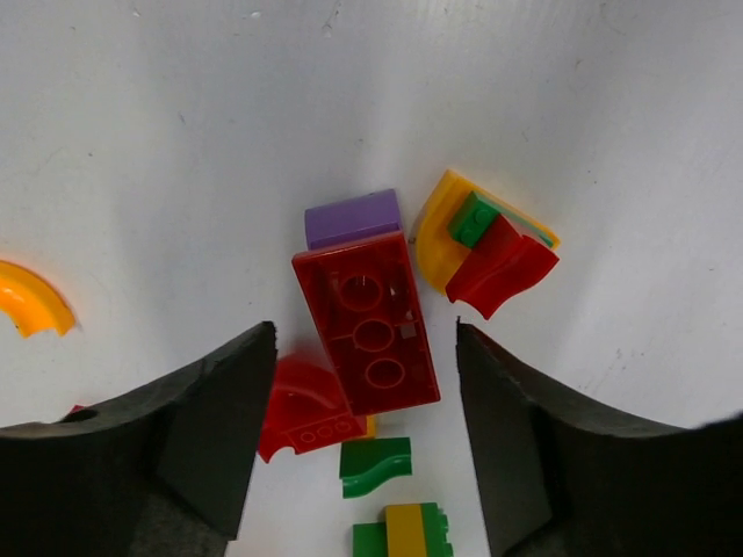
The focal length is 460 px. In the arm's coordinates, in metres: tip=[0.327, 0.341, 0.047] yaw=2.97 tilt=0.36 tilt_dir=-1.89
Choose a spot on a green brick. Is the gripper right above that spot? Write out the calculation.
Green brick: pixel (476, 215)
Spot straight below the gripper: (364, 332)
Error right in the image ≈ 0.037 m
Error up in the image ≈ 0.035 m
Image right, in the arm's axes = (cos(yaw), sin(yaw)) = (cos(2.97), sin(2.97)) = (-0.985, 0.171)
Image up, in the arm's axes = (-sin(yaw), cos(yaw)) = (-0.171, -0.985)
Move = error right * image right + error up * image up = 0.037 * (-0.985, 0.171) + 0.035 * (-0.171, -0.985) = (-0.042, -0.028) m
Target = tip + move = (0.327, 0.341) + (-0.042, -0.028) = (0.285, 0.313) m
Length of the move = sqrt((-0.042)^2 + (-0.028)^2) = 0.050 m
Lined up (within 0.02 m)? 0.050 >= 0.02, so no
